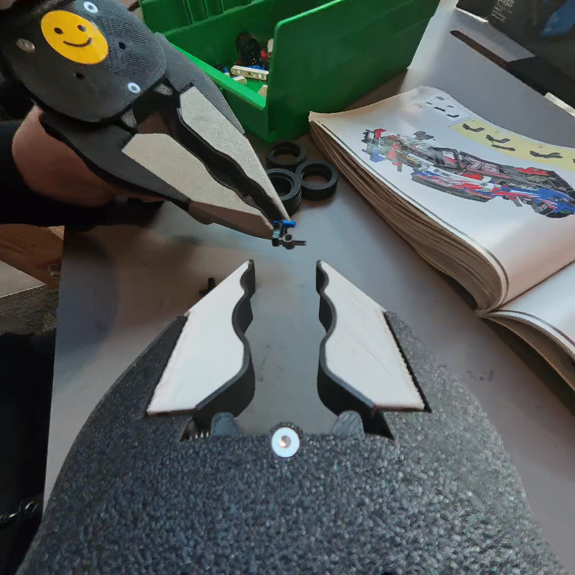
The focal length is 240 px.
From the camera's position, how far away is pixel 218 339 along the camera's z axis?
8.2 centimetres

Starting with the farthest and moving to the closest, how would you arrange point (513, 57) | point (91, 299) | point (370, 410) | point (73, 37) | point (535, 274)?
point (513, 57) → point (91, 299) → point (535, 274) → point (73, 37) → point (370, 410)

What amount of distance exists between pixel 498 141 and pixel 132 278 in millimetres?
381

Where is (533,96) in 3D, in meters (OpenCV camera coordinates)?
(0.320, -0.249, 0.314)

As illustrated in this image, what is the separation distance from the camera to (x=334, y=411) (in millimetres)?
75

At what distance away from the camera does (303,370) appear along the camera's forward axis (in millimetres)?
166

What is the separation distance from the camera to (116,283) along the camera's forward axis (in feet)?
0.645

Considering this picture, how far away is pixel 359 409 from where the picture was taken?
0.212 ft

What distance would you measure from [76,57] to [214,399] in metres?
0.175

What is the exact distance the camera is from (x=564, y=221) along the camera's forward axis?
17.3cm

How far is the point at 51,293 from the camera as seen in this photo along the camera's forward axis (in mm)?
950

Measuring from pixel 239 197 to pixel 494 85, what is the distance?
1.358 ft

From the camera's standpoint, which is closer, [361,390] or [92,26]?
[361,390]

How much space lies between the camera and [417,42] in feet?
1.032

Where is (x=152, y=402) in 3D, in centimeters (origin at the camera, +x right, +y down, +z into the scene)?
(-3.5, 3.0, 6.3)

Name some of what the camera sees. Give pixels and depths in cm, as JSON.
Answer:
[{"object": "green parts bin", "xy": [311, 62], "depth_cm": 21.7}, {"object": "assembly", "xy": [284, 234], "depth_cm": 17.2}, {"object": "open instruction booklet", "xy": [435, 193], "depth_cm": 19.9}]

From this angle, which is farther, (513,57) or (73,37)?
(513,57)

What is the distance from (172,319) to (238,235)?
3.58 inches
